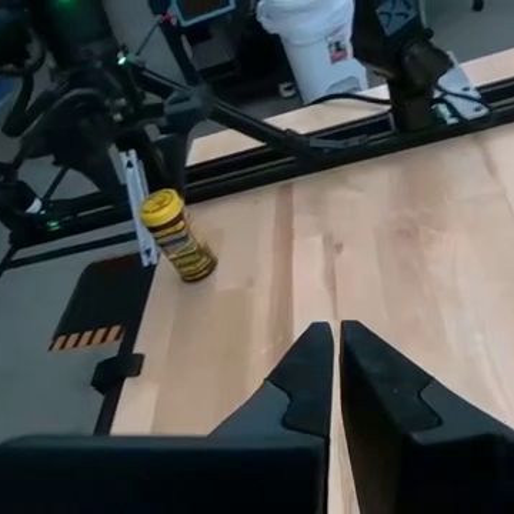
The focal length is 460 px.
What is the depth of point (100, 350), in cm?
171.0
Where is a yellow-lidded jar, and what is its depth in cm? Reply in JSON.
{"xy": [164, 219], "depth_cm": 48.0}
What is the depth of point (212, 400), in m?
0.428
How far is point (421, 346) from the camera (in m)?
0.401
